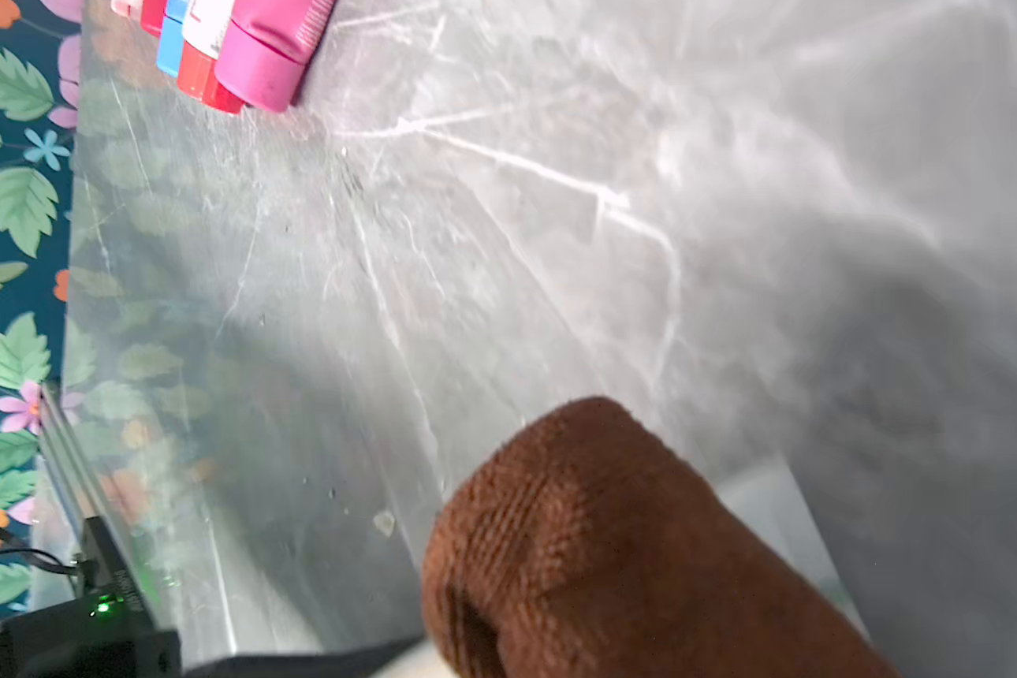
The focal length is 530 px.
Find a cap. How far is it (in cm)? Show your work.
Location: (263, 75)
Edges: (240, 98), (270, 48)
Size in the image = √((270 - 240)² + (98 - 48)²) = 58 px
Actual size ≈ 2.2 cm
Distance from the camera = focal length × actual size / size in the image = 530 × 2.2 / 58 = 20.1 cm
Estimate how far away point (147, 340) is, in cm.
36.2
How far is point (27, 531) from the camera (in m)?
0.632
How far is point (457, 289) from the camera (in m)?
0.172
